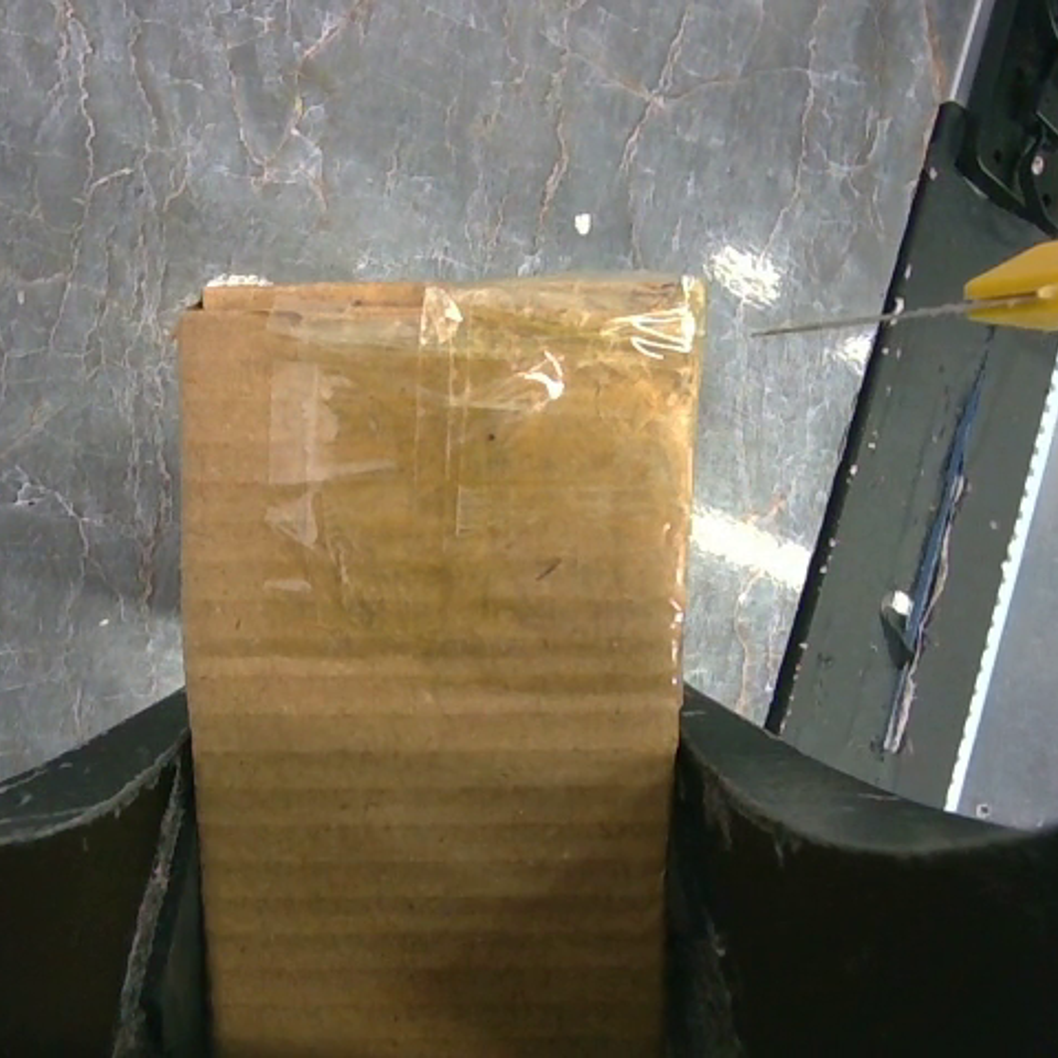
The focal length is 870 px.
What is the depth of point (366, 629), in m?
0.085
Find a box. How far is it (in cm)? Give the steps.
Pixel: (437, 474)
Endpoints: (188, 668), (679, 665)
Apparent size = sqrt((679 - 188)**2 + (668 - 665)**2) = 491 px
True size ~ 4.9 cm
Distance from the camera = focal length * true size / apparent size = 870 * 4.9 / 491 = 8.7 cm
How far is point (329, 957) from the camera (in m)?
0.089
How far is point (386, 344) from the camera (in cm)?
8.2
